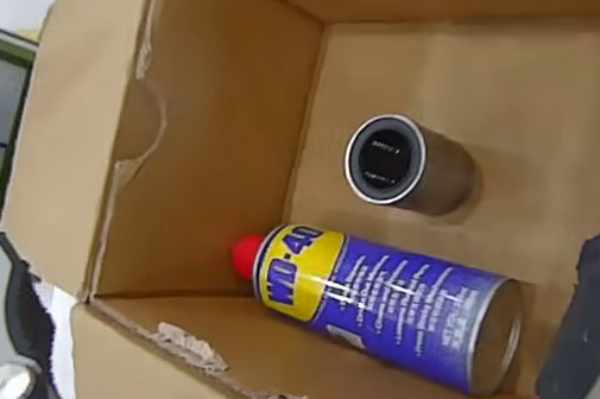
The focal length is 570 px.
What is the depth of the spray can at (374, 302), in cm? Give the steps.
Physical span ≈ 6.1 cm
Edges: (361, 352), (389, 247)
Span in pixels = √((389 - 361)² + (352 - 247)²) = 109 px
Distance = focal length · physical span / span in pixels = 570 · 6.1 / 109 = 31.9 cm
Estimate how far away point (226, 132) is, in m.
0.39
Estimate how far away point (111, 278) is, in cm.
34.0
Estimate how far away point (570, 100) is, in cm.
32.2
